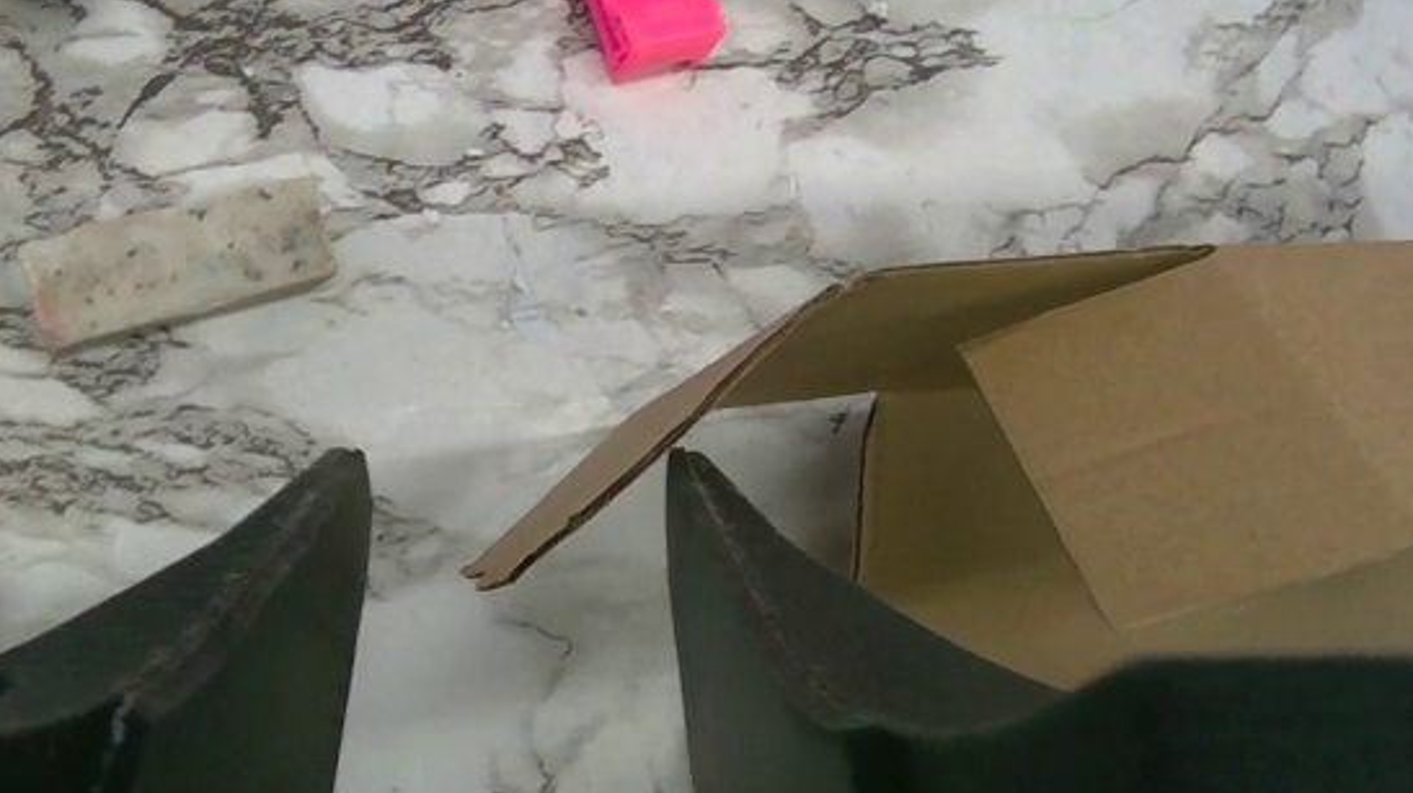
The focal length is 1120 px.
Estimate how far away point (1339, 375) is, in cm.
14.3
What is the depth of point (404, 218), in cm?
23.4
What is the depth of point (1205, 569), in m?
0.134
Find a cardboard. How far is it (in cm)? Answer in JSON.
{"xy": [1199, 448], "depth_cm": 14.2}
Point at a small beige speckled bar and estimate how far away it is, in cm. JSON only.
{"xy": [143, 269], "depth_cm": 20.2}
